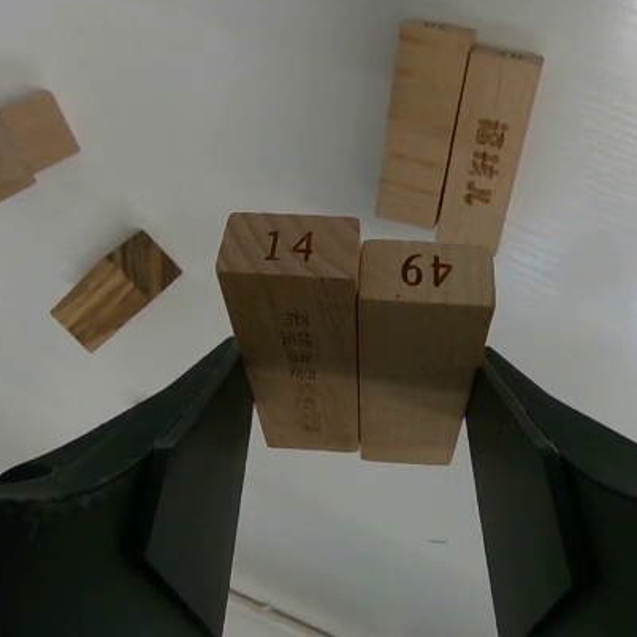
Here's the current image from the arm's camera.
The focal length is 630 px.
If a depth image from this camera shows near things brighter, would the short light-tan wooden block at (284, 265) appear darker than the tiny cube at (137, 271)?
no

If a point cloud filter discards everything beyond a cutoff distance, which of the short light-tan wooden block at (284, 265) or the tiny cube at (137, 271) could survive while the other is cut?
the short light-tan wooden block

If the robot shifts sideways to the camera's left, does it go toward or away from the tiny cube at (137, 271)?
toward

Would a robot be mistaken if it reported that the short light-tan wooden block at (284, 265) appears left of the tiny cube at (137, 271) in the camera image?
yes

